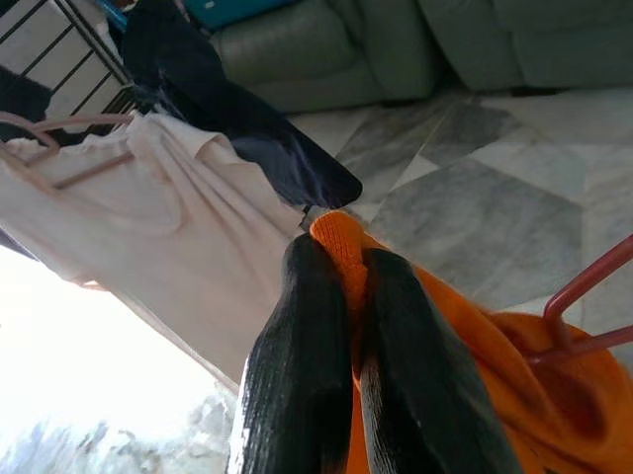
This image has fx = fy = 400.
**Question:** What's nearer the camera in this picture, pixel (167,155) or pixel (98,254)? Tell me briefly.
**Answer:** Pixel (167,155) is closer to the camera.

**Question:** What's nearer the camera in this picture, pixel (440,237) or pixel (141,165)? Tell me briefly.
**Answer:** Pixel (141,165) is closer to the camera.

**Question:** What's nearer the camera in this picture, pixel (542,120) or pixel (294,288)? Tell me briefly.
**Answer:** Pixel (294,288) is closer to the camera.

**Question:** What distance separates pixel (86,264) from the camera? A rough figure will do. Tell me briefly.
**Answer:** The depth is 549 millimetres.

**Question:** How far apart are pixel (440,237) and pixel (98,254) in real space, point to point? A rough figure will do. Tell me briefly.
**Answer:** Roughly 729 millimetres.

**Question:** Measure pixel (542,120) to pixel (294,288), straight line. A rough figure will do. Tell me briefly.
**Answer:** Looks like 1123 millimetres.

